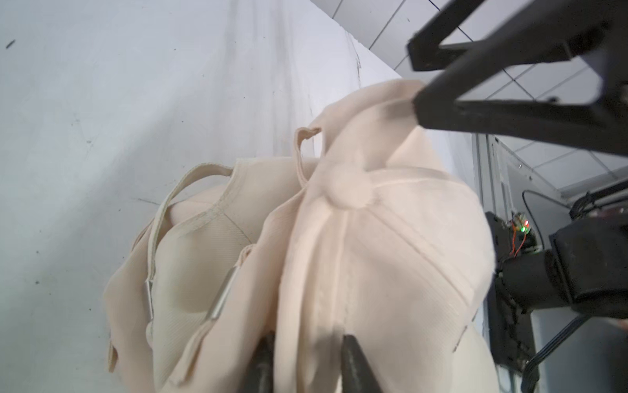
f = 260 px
In the comparison between the spot at pixel [135, 242] and the spot at pixel [157, 16], the closer to the camera is the spot at pixel [135, 242].
The nearer to the camera, of the spot at pixel [119, 233] and the spot at pixel [196, 111], is the spot at pixel [119, 233].
A string stretched from the spot at pixel [216, 147] to the spot at pixel [557, 14] would measure 21.8 cm.
From the viewpoint of this photo, the spot at pixel [216, 147] is 23.0 cm away.
Along the camera's viewing axis, the spot at pixel [557, 14] is 8.1 cm out.
